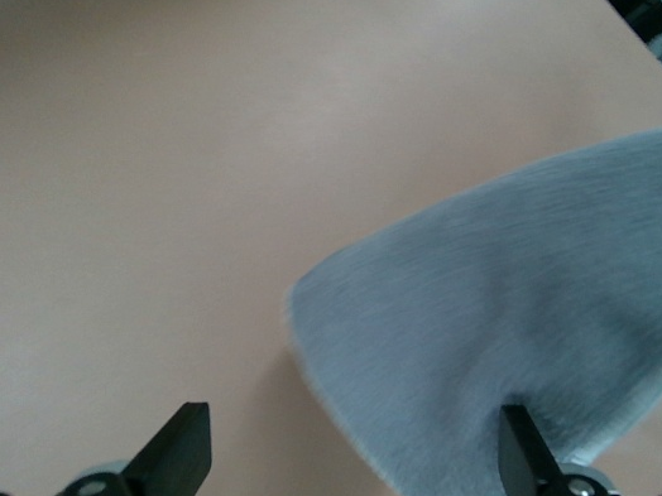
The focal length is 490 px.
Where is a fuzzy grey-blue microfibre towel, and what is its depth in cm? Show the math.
Location: (562, 288)
Edge pixels: (510, 174), (634, 421)
Size in pixels = √((634 - 510)² + (421 - 174)²) = 276 px
Physical size ≈ 8.2 cm
Depth = focal length × physical size / size in pixels = 490 × 8.2 / 276 = 14.6 cm
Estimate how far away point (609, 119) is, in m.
1.017
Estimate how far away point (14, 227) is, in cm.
41.3
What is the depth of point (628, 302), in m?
0.136
